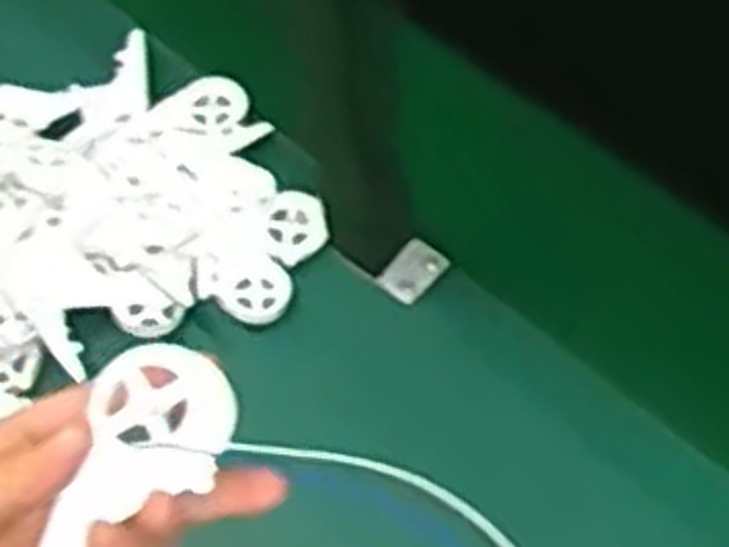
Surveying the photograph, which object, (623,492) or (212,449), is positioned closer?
(212,449)

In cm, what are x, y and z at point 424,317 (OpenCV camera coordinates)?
(3.8, 2.8, 83.2)

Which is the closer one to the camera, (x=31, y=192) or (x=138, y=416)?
(x=138, y=416)

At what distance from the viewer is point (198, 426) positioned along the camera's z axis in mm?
443

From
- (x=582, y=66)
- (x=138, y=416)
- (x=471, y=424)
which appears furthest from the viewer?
(x=582, y=66)

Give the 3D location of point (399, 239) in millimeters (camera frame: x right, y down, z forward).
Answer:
(23, -22, 856)

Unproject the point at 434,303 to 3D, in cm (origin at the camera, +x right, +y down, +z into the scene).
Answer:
(4.5, 1.9, 83.5)

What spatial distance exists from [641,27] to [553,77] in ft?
0.266

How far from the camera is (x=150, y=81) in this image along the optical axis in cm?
90.8

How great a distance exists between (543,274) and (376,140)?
14.3cm

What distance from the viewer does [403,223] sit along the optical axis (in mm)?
857

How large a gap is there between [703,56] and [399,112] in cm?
27.7

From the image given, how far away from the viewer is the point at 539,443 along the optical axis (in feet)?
2.711

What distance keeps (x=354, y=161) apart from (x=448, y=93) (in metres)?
0.075

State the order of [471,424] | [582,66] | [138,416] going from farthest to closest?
[582,66] → [471,424] → [138,416]

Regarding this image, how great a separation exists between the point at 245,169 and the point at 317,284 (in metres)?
0.095

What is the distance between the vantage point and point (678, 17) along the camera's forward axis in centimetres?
97.2

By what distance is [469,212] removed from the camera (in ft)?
2.814

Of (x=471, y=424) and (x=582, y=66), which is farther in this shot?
(x=582, y=66)

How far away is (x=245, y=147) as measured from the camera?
0.890 m

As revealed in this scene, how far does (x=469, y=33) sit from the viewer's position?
1.042 m

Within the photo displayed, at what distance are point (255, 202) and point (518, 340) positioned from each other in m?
0.194

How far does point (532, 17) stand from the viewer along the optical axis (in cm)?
101.9
